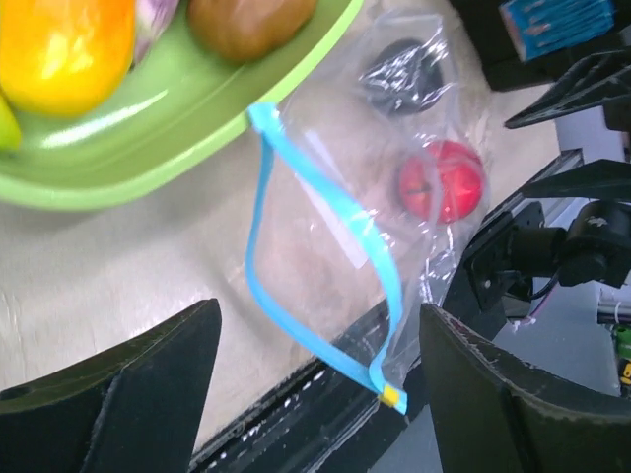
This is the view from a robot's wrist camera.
Input: Need the closer of the spot at x=453, y=428 and the red apple at x=446, y=178 to the camera. Format: JSON
Output: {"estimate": "spot at x=453, y=428"}
Input: the spot at x=179, y=30 further than 20 in from cam
Format: JSON
Output: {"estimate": false}
Input: Need depth of the spot at x=389, y=237 from the camera. (in inches) Format: JSON
Output: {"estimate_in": 15.8}
Input: how much deeper in the frame is the spot at x=369, y=182 than the spot at x=498, y=407
(in inches) Format: JSON
Output: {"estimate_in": 12.5}
Input: What's the depth to the spot at x=260, y=424, in inches? Format: JSON
Output: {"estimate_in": 12.4}
